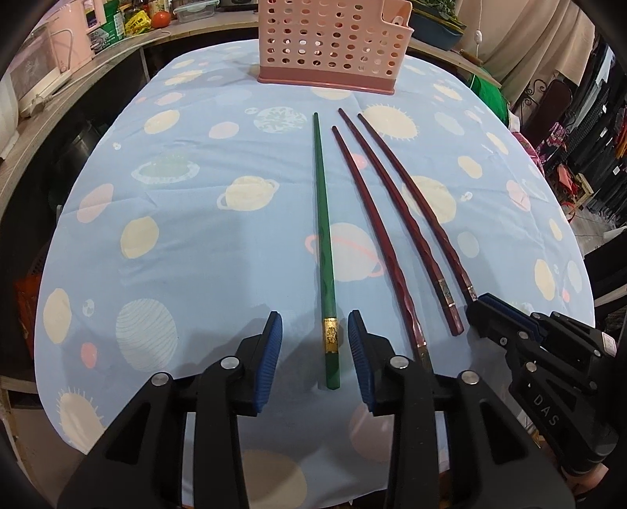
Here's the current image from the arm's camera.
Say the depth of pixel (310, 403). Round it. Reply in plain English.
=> Relative to the camera, pixel (310, 403) sits at a depth of 4 inches.
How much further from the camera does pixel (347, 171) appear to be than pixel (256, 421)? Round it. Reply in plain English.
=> The difference in camera distance, pixel (347, 171) minus pixel (256, 421), is 3 inches.
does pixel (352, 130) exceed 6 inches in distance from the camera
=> Yes.
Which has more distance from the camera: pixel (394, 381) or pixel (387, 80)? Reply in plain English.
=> Depth comparison of pixel (387, 80) and pixel (394, 381): the farther is pixel (387, 80).
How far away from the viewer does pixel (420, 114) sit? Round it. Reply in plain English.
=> The scene depth at pixel (420, 114) is 10 inches.
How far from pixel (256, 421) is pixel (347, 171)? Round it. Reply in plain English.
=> From pixel (347, 171) to pixel (256, 421) it is 7 inches.
